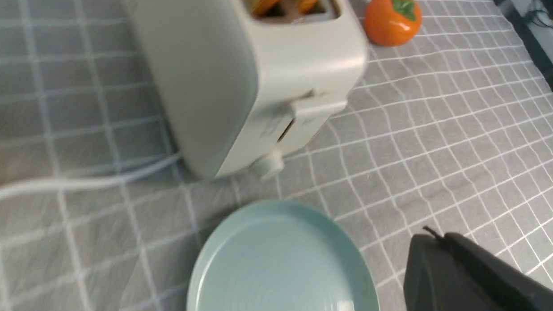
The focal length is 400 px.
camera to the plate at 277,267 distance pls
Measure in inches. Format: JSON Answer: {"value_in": 16}
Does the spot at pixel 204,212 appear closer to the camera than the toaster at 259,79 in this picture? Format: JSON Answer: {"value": false}
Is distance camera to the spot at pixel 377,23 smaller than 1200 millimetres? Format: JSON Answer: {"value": true}
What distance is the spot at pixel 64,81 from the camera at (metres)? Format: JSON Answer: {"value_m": 0.37}
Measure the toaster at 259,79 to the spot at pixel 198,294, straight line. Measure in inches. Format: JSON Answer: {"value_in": 8}
